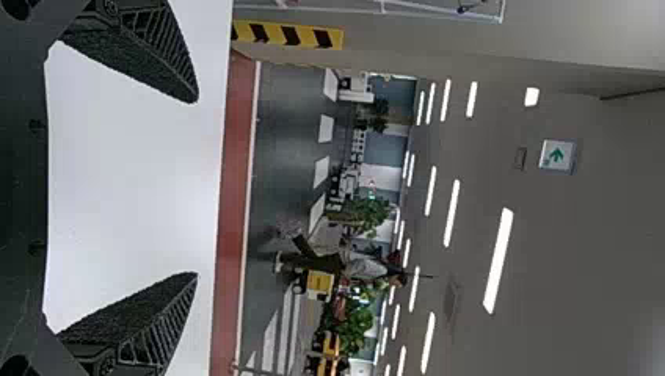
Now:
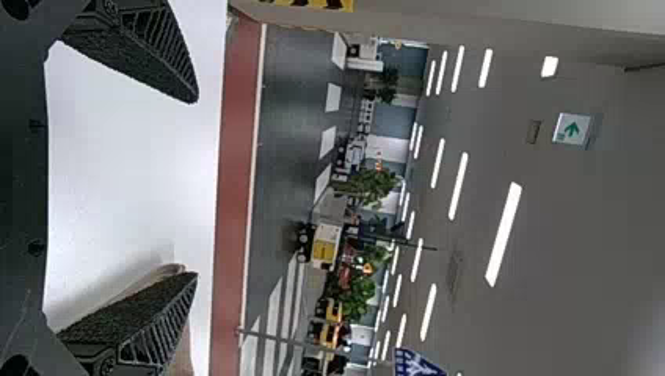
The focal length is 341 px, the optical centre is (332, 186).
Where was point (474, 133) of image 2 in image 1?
[465, 161]
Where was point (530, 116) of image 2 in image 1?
[517, 143]
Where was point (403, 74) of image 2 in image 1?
[394, 104]
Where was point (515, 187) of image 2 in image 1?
[507, 212]
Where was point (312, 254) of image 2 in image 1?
[308, 285]
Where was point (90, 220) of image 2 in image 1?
[110, 252]
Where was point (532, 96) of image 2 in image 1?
[517, 124]
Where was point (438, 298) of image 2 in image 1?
[437, 327]
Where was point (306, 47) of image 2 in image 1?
[299, 82]
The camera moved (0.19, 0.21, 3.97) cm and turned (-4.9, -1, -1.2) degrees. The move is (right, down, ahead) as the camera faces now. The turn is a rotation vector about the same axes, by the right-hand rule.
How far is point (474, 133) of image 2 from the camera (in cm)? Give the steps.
In image 1: (465, 161)
Lens distortion: small
Corrected for the turn = (465, 161) rotated by (4.9, 1, 1.2) degrees = (474, 134)
Disparity in y = 134 − 133 = 1 px, too small to triangulate
Depth by eye ≈ 586.4 cm
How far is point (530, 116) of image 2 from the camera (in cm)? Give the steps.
In image 1: (517, 143)
Lens distortion: small
Corrected for the turn = (517, 143) rotated by (4.9, 1, 1.2) degrees = (529, 116)
Disparity in x = 529 − 530 = -1 px, too small to triangulate
Depth by eye ≈ 378.4 cm
